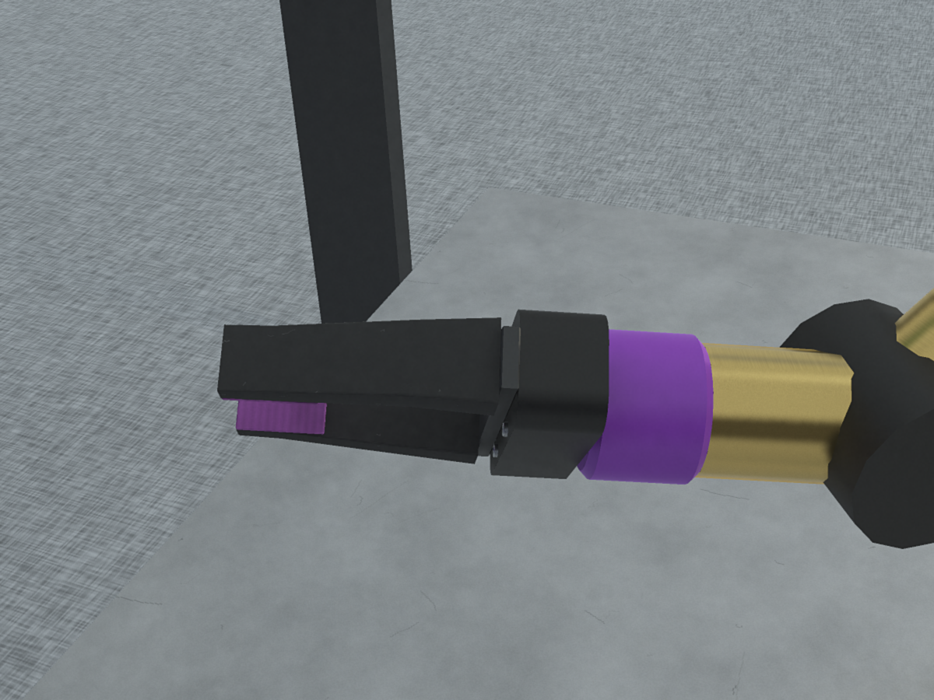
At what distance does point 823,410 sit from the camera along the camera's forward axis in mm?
405

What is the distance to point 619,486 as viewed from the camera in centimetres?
74.3

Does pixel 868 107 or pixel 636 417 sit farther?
pixel 868 107

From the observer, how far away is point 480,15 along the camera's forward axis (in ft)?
11.811

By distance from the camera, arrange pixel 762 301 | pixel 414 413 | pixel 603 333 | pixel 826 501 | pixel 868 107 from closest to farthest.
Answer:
pixel 603 333 < pixel 414 413 < pixel 826 501 < pixel 762 301 < pixel 868 107

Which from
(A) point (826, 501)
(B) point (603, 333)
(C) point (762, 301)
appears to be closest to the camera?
(B) point (603, 333)

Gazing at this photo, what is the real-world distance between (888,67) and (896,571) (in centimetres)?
272.1

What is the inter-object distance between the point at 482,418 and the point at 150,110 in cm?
283.6

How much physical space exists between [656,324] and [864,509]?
0.500 metres

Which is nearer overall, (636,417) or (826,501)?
(636,417)

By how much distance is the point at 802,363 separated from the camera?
414mm

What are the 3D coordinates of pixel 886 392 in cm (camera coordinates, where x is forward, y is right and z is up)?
(39.9, 14.1, -1.4)

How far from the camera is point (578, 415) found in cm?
37.5

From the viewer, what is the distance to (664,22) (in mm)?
3474

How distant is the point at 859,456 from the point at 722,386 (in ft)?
0.164

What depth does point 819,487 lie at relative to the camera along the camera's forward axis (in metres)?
0.734

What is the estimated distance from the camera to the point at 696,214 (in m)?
2.458

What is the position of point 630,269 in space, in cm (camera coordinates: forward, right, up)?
(96.9, 13.3, 6.6)

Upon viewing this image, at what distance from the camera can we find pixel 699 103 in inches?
116.35

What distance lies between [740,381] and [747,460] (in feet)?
0.090

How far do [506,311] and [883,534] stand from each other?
532 millimetres

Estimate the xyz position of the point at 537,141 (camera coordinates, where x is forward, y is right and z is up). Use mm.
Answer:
(2803, 166, 494)
